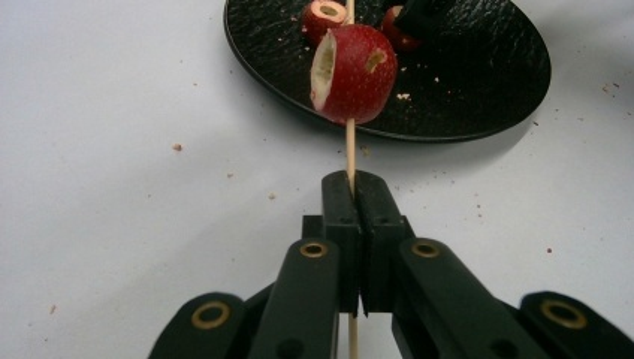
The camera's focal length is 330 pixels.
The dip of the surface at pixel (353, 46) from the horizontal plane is 27°.
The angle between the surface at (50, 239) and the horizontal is 0°.
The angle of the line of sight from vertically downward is 34°.
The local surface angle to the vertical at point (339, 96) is 7°.
